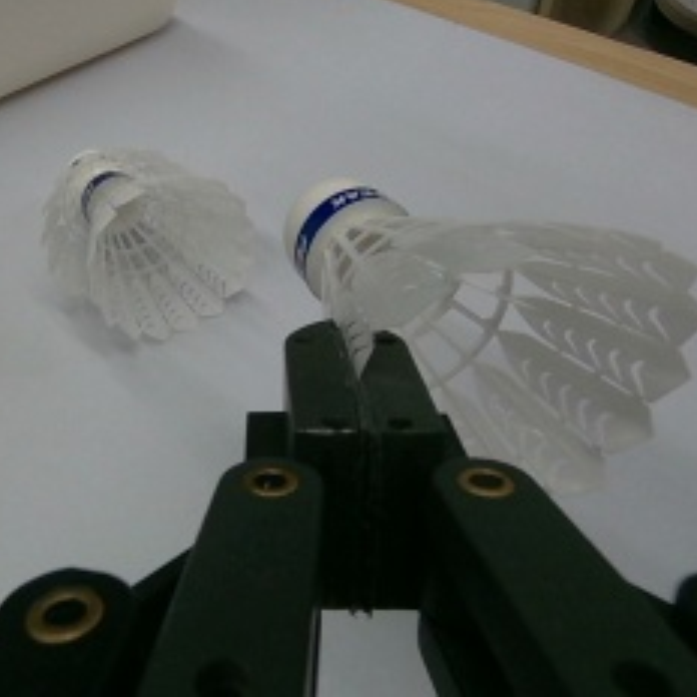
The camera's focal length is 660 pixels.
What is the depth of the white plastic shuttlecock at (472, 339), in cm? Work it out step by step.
True size ≈ 6.9 cm
Endpoints: (328, 312), (685, 379)
Size in the image = √((685 − 328)² + (379 − 312)²) = 363 px
Distance from the camera = focal length × true size ÷ size in the image = 660 × 6.9 ÷ 363 = 12.5 cm
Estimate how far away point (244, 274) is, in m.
0.265
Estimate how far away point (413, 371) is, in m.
0.092
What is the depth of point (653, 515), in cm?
19.7
